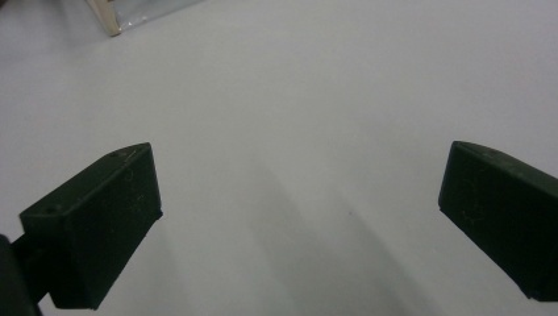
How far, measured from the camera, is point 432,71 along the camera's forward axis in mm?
199

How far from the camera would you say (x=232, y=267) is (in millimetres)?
133

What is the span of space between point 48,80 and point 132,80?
7.6cm

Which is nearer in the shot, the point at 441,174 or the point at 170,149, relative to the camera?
the point at 441,174

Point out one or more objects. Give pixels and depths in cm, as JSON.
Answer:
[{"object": "bag", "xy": [108, 20], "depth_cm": 25.4}]

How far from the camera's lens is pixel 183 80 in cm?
21.8

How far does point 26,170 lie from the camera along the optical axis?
0.180 metres

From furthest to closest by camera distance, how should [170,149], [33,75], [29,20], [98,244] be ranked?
1. [29,20]
2. [33,75]
3. [170,149]
4. [98,244]

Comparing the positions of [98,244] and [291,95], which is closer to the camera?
[98,244]

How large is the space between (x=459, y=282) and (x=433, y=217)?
2.9 cm

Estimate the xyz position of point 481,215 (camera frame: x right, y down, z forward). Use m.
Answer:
(0.052, 0.015, 0.073)

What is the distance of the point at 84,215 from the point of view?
0.060 m

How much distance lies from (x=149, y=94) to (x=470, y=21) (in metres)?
0.259

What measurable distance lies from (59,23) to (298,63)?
0.860ft

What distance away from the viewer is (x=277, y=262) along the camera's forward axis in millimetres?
132

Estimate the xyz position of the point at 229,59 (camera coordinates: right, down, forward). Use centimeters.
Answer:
(-3.9, -7.8, 22.8)

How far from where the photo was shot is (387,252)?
130 millimetres

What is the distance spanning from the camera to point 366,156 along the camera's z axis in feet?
0.531
